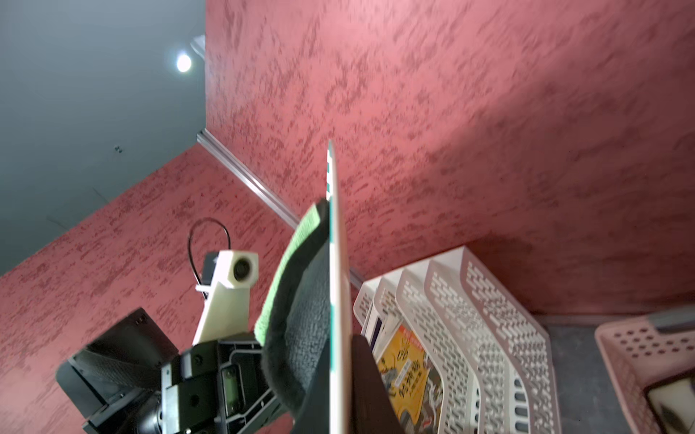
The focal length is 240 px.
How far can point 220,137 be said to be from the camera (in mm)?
799

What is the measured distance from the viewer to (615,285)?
42.9cm

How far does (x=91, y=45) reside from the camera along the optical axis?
1.49 meters

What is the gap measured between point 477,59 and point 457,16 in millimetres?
55

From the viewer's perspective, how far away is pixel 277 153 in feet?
2.26

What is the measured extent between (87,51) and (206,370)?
7.268 feet

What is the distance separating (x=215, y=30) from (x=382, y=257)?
678mm

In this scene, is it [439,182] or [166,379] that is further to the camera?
[439,182]

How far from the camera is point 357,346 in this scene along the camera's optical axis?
0.09m

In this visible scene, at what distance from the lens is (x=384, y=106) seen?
424mm

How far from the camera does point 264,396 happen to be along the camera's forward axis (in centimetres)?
17.1

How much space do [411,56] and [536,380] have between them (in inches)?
21.25

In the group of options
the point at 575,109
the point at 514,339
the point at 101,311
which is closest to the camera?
the point at 575,109

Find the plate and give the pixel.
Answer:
[336, 263]

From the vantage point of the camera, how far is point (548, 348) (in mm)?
484

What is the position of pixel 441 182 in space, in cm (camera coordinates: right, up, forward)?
(18.9, 5.3, 47.1)

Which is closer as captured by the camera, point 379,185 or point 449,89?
point 449,89

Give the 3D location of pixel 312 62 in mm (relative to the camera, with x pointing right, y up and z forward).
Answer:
(-55, 252, 439)
